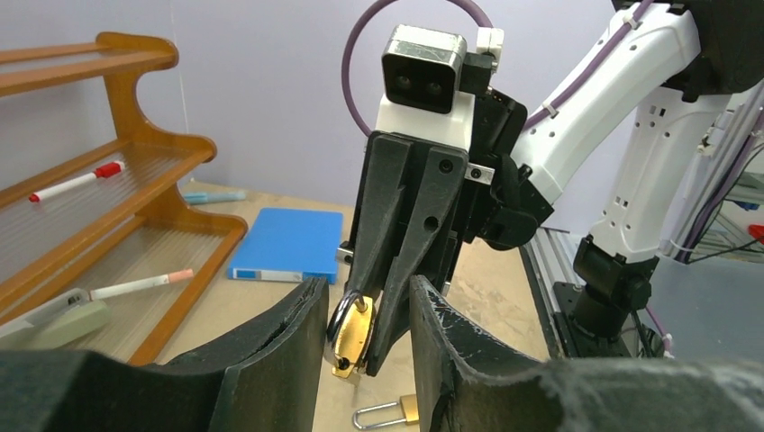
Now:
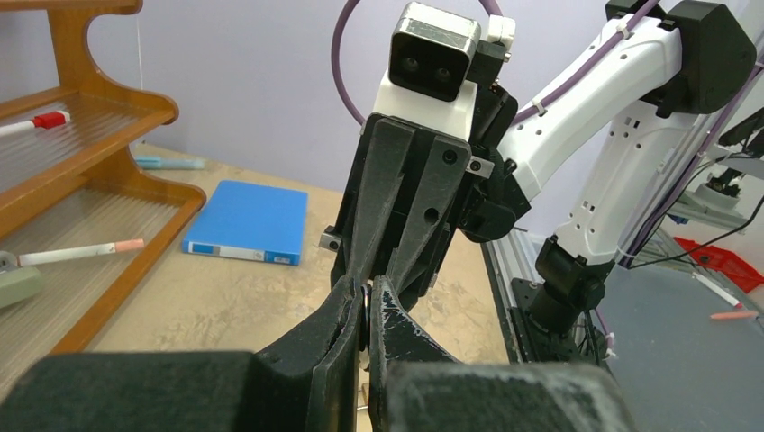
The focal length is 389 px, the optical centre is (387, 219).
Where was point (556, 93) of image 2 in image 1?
[566, 93]
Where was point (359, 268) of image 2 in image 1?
[361, 277]
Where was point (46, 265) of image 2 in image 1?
[112, 298]
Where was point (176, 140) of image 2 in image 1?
[220, 175]
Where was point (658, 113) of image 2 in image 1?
[684, 98]
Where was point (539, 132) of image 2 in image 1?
[552, 134]
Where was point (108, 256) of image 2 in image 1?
[163, 287]
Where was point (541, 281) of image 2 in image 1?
[583, 283]
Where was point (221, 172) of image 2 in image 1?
[261, 201]
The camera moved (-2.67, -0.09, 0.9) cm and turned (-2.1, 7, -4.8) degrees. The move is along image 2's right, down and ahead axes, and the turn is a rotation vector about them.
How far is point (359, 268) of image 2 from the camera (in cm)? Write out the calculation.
In image 1: (361, 277)
Lens distortion: small
Without the rotation = (361, 277) rotated by (2.1, -7, 4.8) degrees = (309, 259)
Parallax in x = 309 - 359 = -50 px
Pixels from centre = 309 - 387 = -78 px
Depth = (focal length * move right - pixels from centre * move ahead) / parallax = (389 * (-2.67) - (-78) * 0.9) / (-50) = (-1038.63 - (-70.2)) / (-50) = -968.43 / (-50) = 19.4 cm
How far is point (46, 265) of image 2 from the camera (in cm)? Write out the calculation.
In image 1: (112, 298)
Lens distortion: small
Without the rotation = (112, 298) rotated by (2.1, -7, 4.8) degrees = (30, 263)
Parallax in x = 30 - 46 = -16 px
Pixels from centre = 30 - 387 = -357 px
Depth = (focal length * move right - pixels from centre * move ahead) / parallax = (389 * (-2.67) - (-357) * 0.9) / (-16) = (-1038.63 - (-321.3)) / (-16) = -717.33 / (-16) = 44.8 cm
